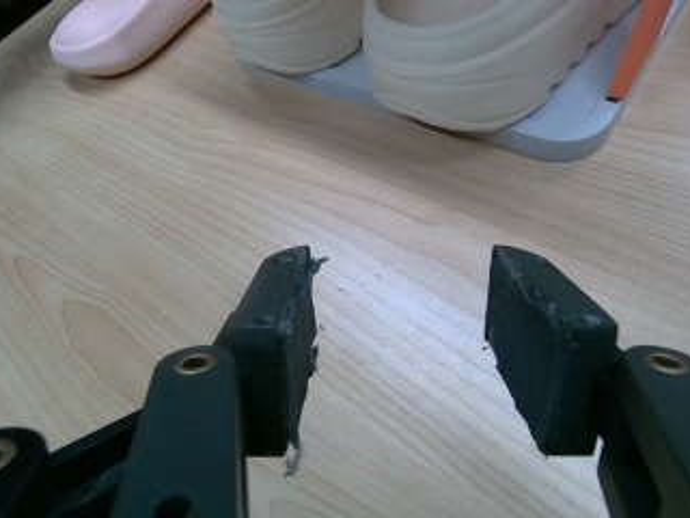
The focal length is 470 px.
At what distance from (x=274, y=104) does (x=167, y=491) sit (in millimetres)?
263

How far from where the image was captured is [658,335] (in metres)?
0.16

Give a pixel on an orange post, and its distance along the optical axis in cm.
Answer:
(647, 42), 18.8 cm

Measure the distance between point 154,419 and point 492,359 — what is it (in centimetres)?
13.8

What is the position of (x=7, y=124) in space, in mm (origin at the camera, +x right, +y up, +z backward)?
(-256, 102, -363)

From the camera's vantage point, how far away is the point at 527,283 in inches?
3.33

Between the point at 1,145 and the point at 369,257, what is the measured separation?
30.8 centimetres

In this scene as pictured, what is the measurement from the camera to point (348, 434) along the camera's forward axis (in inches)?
6.83

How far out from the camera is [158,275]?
241 mm

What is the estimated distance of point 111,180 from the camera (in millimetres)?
292

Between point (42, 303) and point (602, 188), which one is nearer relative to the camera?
point (602, 188)

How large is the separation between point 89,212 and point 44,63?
204mm

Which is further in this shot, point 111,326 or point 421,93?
point 111,326

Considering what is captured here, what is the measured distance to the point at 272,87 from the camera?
0.29 m

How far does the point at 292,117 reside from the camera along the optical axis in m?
0.27

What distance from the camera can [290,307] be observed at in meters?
0.08

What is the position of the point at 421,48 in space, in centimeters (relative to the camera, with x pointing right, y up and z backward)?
(3.0, 8.1, -18.0)

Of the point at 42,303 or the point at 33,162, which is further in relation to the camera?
the point at 33,162
